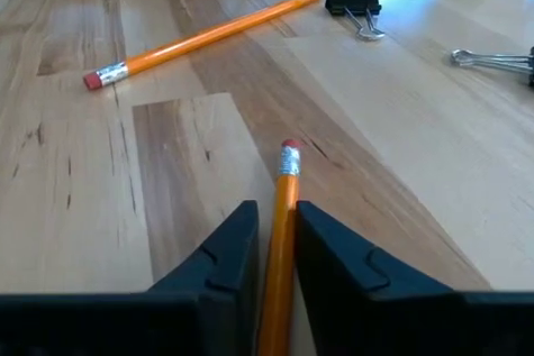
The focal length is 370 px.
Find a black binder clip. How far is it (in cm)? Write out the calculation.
Position in the image: (352, 0)
Edges: (329, 13), (379, 13)
Size in the image = 379 - 329 = 50 px
Physical size: about 3.7 cm
Depth = focal length * physical size / size in the image = 370 * 3.7 / 50 = 27.4 cm
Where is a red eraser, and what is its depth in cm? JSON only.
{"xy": [92, 81], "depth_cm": 18.4}
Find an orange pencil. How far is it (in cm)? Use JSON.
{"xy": [132, 65], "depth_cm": 19.4}
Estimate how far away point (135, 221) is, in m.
0.121
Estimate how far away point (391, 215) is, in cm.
12.7
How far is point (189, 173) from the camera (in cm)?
14.0
